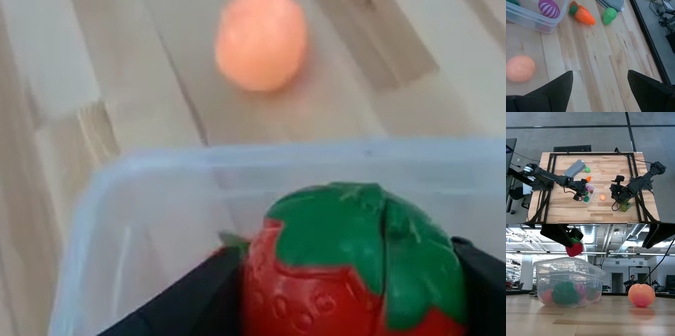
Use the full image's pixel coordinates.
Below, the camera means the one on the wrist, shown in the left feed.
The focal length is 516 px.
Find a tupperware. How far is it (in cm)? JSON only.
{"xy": [162, 205], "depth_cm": 20.1}
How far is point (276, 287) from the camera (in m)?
0.084
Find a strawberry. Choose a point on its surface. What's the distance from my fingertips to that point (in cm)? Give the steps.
Where the fingertips would meet: pixel (341, 268), depth ≈ 11.0 cm
Strawberry: pixel (354, 295), depth ≈ 8.0 cm
Ahead = object depth − fingertip depth = 8.0 − 11.0 = -3.0 cm
Right of the fingertips ≈ -0.1 cm
Down from the fingertips ≈ -0.1 cm
Distance = √(ahead² + right² + down²) = √((-3.0)² + (-0.1)² + (-0.1)²) = 3.0 cm
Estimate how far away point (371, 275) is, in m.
0.080
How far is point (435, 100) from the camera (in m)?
0.270
